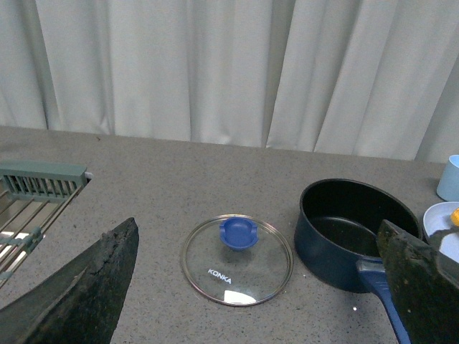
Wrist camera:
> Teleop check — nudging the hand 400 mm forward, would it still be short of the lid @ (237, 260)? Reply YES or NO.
NO.
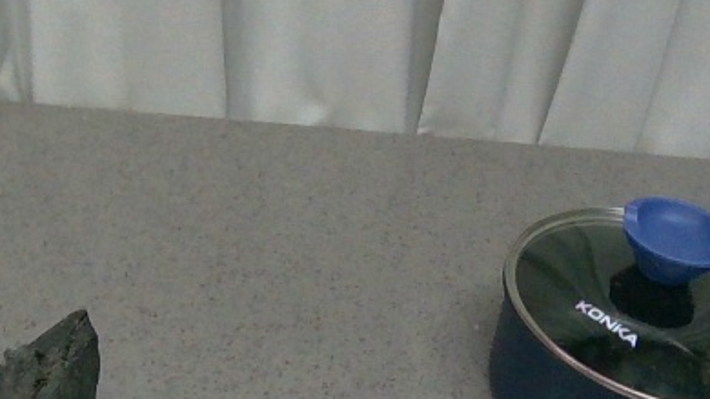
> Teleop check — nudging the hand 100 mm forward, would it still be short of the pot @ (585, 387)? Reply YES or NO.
YES.
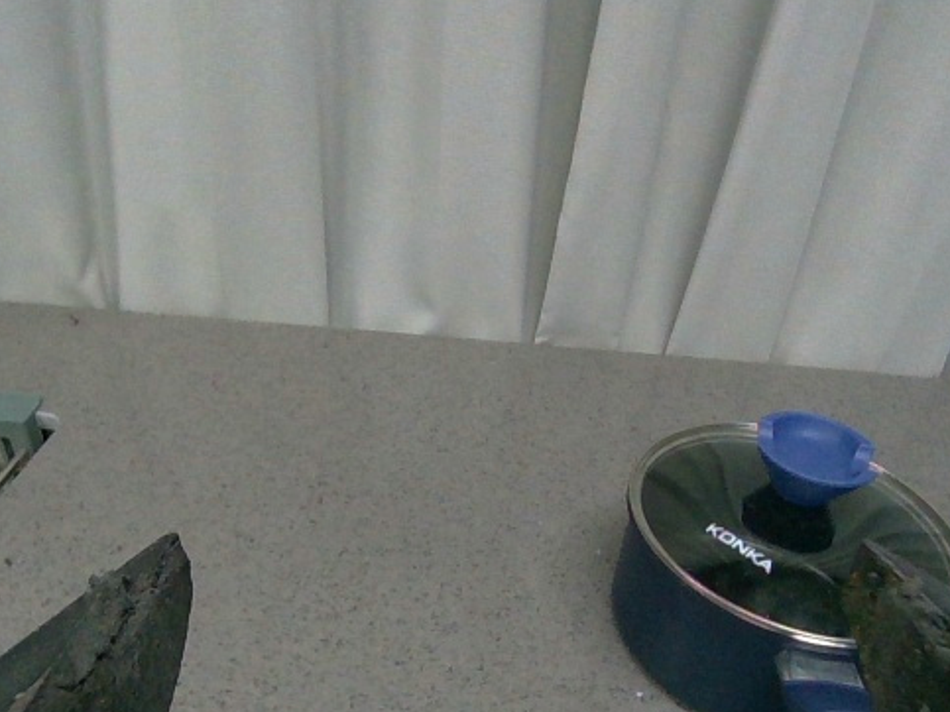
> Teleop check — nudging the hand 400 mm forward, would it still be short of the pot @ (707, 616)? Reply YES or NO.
NO.
